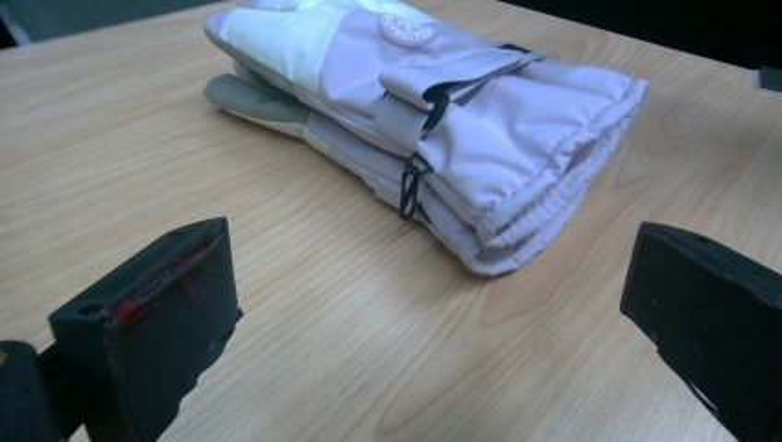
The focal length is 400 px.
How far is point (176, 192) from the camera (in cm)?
22.2
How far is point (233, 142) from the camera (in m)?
0.259
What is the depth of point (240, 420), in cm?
13.6
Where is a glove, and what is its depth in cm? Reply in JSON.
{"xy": [476, 127], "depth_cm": 15.6}
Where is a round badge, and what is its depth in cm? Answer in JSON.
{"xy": [408, 34], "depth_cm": 19.6}
